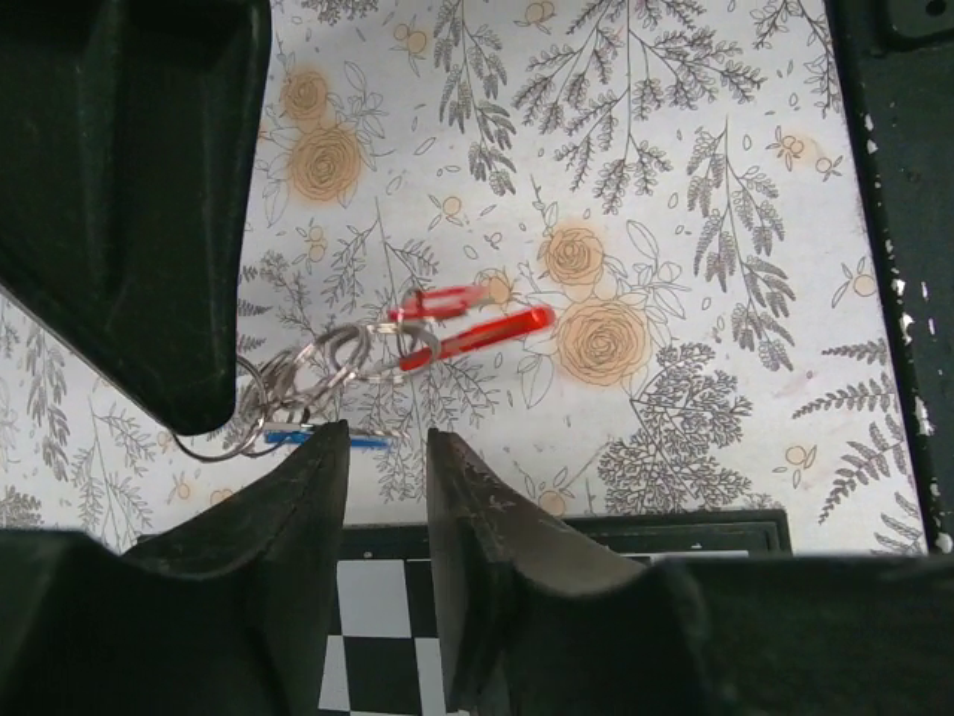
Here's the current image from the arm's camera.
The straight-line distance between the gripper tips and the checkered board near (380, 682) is 20.0 centimeters.
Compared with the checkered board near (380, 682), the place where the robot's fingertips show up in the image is higher.
